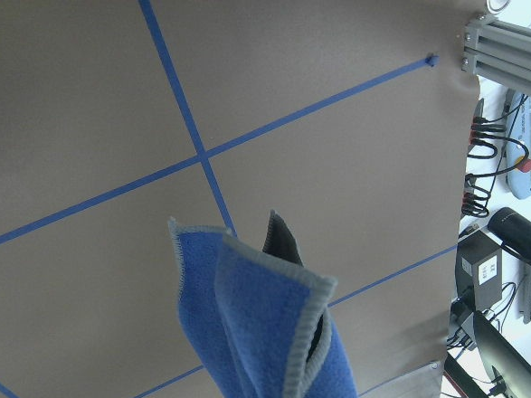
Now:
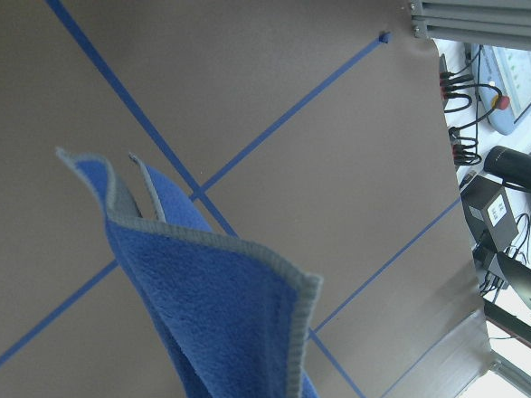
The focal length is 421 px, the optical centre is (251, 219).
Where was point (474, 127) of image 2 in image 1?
[491, 179]
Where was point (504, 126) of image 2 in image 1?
[520, 189]
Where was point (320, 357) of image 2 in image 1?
hidden
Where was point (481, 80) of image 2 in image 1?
[512, 136]
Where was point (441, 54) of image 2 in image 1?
[481, 98]
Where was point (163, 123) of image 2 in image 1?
[186, 74]
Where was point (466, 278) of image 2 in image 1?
[437, 327]
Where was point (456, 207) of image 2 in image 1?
[449, 254]
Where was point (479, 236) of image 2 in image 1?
[463, 290]
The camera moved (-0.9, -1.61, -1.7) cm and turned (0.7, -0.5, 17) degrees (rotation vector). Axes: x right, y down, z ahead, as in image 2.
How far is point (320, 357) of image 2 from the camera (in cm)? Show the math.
Same point in image 1: hidden, so can't triangulate
Depth ≈ 83.2 cm
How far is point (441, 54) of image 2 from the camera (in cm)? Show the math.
Same point in image 1: (481, 98)
Lens distortion: small
With the camera's turn undone = (481, 98) rotated by (-0.7, 0.5, -17) degrees = (440, 41)
Shift in y = 41 - 54 = -13 px
Pixels from centre = 41 - 219 = -178 px
Depth = (focal length · move down - pixels from centre · move ahead) / shift = (421 · (-1.61) - (-178) · (-1.7)) / (-13) = (-677.81 - 302.6) / (-13) = -980.41 / (-13) = 75.4 cm
